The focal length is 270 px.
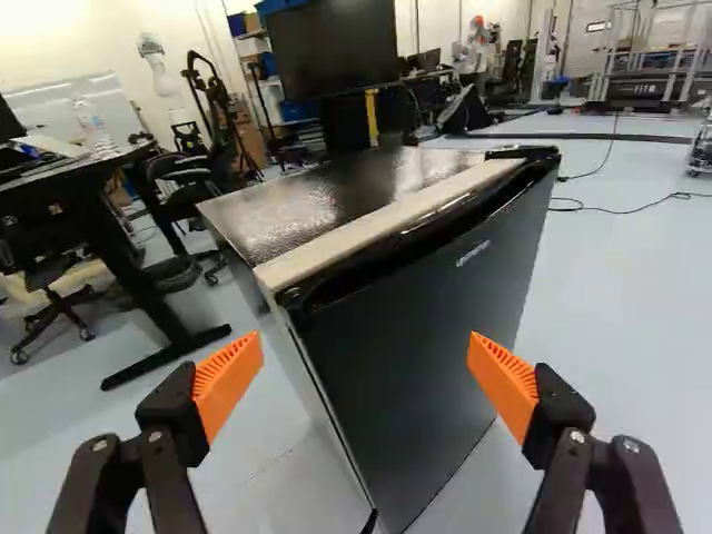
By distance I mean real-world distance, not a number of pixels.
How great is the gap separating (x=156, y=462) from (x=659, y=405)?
1292 millimetres

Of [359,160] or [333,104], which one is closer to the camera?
[359,160]

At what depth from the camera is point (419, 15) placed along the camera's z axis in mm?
5536

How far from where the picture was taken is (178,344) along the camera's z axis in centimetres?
120.5

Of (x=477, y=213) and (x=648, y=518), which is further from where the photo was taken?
(x=477, y=213)

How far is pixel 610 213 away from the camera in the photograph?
189.7cm

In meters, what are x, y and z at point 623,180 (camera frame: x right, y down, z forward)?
(2.307, -0.895, 2.333)

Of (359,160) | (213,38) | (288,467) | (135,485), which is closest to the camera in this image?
(135,485)

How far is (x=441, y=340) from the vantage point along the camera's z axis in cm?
37.9

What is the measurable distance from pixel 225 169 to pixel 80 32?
10.423 feet

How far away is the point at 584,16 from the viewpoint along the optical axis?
6281mm

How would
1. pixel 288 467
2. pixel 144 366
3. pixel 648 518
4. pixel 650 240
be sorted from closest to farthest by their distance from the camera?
pixel 648 518 < pixel 288 467 < pixel 144 366 < pixel 650 240

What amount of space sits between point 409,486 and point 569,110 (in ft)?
25.00

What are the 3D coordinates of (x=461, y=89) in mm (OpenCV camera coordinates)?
(1972, -4008, 5524)

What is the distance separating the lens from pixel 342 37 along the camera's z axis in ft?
8.80

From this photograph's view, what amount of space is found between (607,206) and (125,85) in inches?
196.49

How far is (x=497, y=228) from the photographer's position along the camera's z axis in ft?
1.17

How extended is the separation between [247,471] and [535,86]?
402.27 inches

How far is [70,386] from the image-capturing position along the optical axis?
116.6 centimetres

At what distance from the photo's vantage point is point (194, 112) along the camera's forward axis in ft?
8.20

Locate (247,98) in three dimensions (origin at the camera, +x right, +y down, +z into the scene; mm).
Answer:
(-1785, -2704, 3905)

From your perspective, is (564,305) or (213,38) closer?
(564,305)

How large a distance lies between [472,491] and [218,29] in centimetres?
507.8
